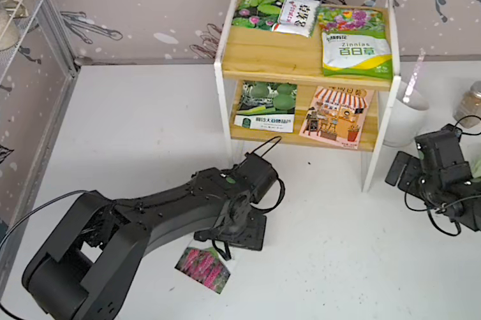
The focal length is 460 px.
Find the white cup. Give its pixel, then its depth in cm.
(418, 101), 102.8 cm
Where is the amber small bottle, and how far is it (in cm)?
(474, 102), 103.5 cm
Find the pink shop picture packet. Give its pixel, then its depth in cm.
(339, 115), 91.2 cm
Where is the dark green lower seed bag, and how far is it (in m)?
(270, 107), 0.930 m
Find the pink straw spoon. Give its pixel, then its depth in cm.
(409, 88), 103.5 cm
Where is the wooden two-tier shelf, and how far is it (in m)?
(300, 73), 0.755 m
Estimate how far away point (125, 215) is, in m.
0.511
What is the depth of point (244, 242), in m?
0.818
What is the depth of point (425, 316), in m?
0.830
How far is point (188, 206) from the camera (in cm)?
60.5
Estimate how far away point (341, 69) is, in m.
0.749
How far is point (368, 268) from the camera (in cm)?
88.2
